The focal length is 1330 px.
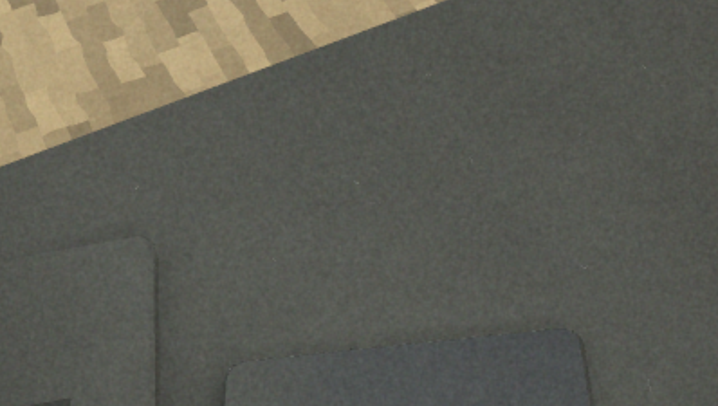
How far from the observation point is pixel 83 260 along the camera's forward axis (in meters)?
0.615

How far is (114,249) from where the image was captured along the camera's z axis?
617 millimetres

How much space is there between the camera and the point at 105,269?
23.96 inches

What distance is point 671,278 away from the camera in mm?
570

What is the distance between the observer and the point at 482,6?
2.404ft

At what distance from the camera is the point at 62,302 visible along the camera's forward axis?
598mm

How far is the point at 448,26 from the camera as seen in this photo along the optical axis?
0.724 m

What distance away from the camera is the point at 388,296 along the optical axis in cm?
58.7
